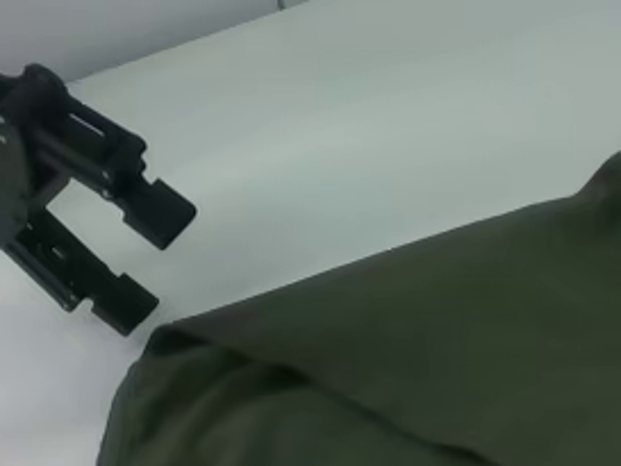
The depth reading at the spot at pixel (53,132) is 46.2 cm.
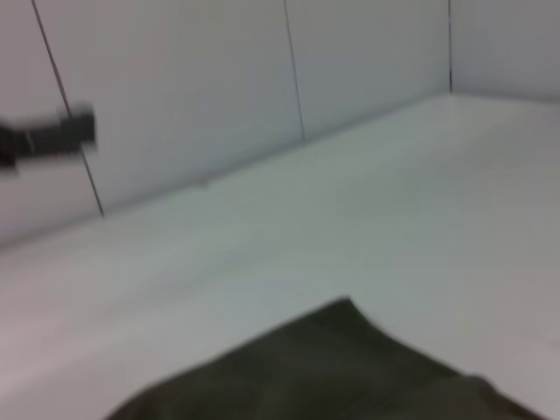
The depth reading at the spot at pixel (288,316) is 47.6 cm.
